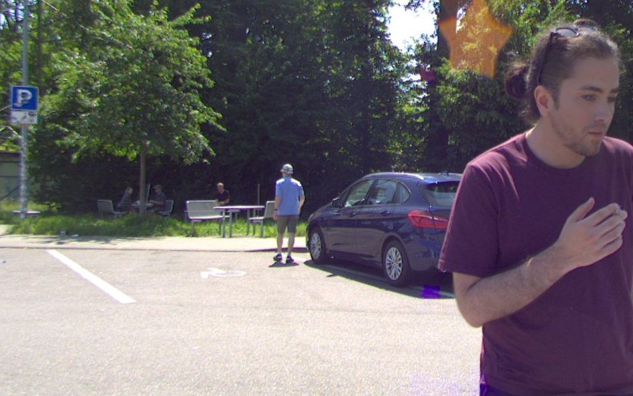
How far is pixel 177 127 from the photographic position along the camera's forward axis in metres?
18.7

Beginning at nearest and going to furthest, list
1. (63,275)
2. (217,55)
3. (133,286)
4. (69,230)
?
(133,286), (63,275), (69,230), (217,55)

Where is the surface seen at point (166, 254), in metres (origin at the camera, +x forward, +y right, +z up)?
(13.27, -2.76, -1.03)

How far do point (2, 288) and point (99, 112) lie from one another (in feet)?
32.5

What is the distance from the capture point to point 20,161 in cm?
3761

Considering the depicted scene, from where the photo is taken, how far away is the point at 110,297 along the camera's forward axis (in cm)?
859

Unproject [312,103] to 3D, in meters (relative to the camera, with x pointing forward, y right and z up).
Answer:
(27.18, -0.10, 3.72)

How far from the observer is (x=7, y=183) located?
41471 millimetres

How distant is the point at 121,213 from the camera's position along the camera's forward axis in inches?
945

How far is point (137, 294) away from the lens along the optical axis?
8.90 metres

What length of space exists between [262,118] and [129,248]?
1232cm

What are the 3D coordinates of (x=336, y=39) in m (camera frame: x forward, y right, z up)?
(27.66, 0.90, 6.38)

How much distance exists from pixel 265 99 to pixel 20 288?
59.6 feet

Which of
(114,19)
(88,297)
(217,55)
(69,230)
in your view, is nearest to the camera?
(88,297)

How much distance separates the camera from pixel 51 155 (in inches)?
1258

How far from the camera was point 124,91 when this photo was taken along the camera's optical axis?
62.4 feet

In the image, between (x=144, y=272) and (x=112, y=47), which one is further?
(x=112, y=47)

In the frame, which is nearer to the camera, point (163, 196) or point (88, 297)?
point (88, 297)

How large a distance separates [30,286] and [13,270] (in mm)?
1878

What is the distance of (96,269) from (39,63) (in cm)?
4487

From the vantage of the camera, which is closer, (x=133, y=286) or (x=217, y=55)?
(x=133, y=286)

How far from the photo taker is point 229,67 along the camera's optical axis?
28.8 metres

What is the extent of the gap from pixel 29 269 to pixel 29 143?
74.4 ft
